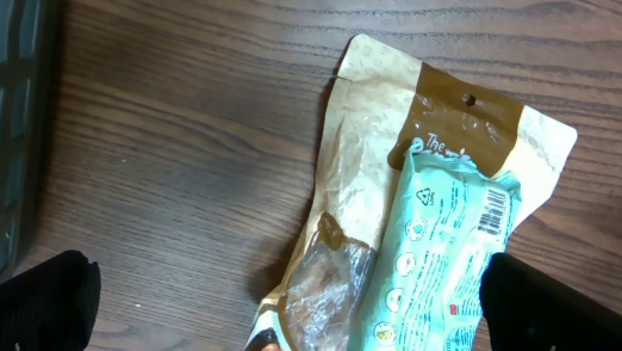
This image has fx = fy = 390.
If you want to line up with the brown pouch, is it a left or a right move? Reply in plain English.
My answer: right.

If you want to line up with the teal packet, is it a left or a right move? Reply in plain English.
My answer: right.

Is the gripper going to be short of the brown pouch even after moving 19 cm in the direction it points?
No.

